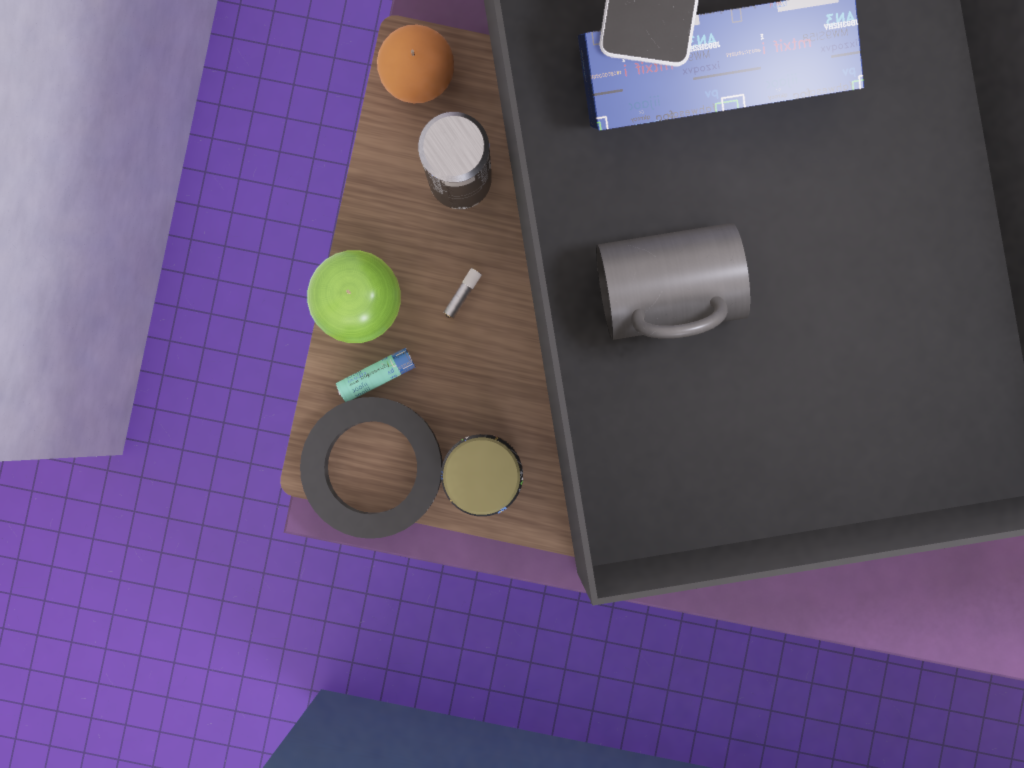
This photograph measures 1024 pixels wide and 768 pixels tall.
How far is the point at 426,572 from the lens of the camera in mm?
1851

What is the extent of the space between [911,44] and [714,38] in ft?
0.639

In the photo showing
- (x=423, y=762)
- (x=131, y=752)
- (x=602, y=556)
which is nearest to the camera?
(x=602, y=556)

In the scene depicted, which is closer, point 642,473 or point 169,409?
point 642,473

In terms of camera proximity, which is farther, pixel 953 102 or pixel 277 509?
pixel 277 509

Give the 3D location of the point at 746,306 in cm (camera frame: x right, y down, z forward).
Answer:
(18.5, -6.1, 110.6)

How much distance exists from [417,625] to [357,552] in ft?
0.409

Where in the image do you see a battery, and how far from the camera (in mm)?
(462, 293), 1161 mm

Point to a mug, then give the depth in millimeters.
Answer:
(673,282), 1092 millimeters

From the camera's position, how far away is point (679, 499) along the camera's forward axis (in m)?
1.163

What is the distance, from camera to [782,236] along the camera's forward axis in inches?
46.11

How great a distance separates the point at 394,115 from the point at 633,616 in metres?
0.896

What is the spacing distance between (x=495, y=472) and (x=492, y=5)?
1.120 feet

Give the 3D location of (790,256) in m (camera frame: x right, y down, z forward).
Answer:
(0.233, -0.107, 1.171)

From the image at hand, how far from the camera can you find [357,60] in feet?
6.152

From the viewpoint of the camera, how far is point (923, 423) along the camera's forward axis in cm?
116.6

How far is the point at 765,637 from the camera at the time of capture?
72.74 inches

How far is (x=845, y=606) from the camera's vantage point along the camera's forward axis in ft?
3.816

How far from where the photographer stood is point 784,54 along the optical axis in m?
1.103
